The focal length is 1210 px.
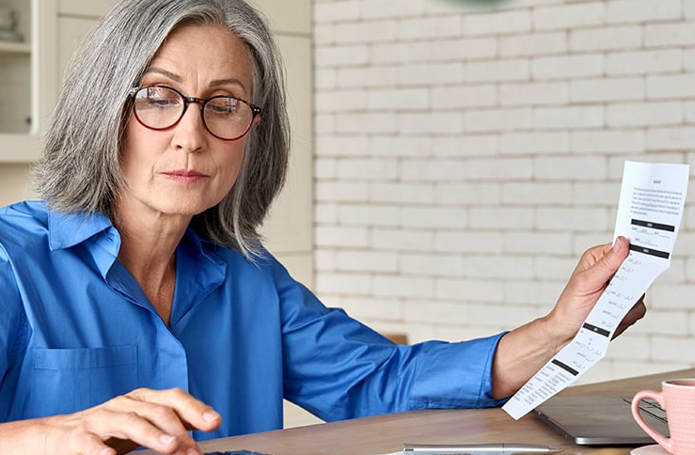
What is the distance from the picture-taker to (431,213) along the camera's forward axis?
476 cm

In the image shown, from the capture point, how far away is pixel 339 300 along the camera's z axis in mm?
5055

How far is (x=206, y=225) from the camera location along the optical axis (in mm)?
2155

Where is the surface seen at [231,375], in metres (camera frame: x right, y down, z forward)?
(-0.20, 0.25, 2.05)

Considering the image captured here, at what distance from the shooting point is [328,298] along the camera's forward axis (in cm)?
510

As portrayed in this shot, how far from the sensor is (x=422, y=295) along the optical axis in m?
4.78

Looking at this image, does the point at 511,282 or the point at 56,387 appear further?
the point at 511,282

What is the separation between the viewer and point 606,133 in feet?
14.2

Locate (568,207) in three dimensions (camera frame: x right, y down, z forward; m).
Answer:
(0.80, -0.07, 4.43)

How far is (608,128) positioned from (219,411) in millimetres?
2672

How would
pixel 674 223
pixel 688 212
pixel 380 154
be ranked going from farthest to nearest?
pixel 380 154 > pixel 688 212 > pixel 674 223

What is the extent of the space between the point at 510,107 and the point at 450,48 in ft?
1.16

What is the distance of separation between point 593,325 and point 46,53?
9.89 ft

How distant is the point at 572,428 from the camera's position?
161 cm

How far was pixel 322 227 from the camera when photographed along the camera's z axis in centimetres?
509

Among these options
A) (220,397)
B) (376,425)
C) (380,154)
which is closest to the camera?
(376,425)

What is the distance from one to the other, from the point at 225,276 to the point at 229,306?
54mm

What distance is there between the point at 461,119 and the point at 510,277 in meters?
0.63

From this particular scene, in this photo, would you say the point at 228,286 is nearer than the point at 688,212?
Yes

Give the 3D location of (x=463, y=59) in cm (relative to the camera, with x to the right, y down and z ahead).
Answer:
(44, -64, 465)

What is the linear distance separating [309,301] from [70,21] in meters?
2.38

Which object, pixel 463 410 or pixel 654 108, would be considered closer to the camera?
pixel 463 410

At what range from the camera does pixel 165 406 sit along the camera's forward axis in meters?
1.24
